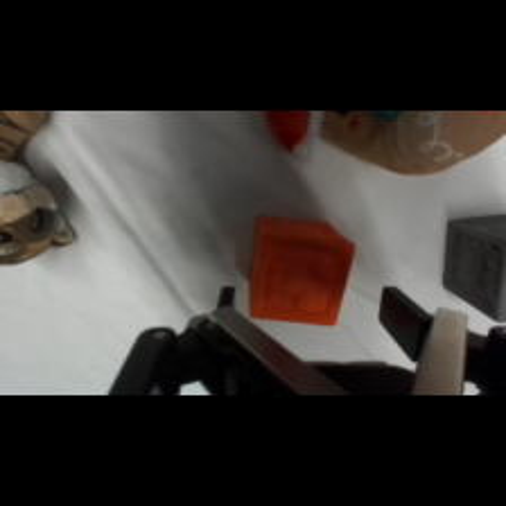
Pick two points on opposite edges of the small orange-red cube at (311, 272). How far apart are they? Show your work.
Real size ≈ 5.7 cm
Opposite edges: (252, 265), (346, 277)
Size in pixels = √((346 − 252)² + (277 − 265)²) = 95 px
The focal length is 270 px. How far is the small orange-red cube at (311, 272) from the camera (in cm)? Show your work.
Depth = focal length × real size / size in pixels = 270 × 5.7 / 95 = 16.2 cm
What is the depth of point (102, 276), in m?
0.214
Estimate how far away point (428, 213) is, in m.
0.203
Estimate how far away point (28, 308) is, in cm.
22.1
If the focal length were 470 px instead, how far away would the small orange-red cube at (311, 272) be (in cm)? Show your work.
Depth = focal length × real size / size in pixels = 470 × 5.7 / 95 = 28.2 cm
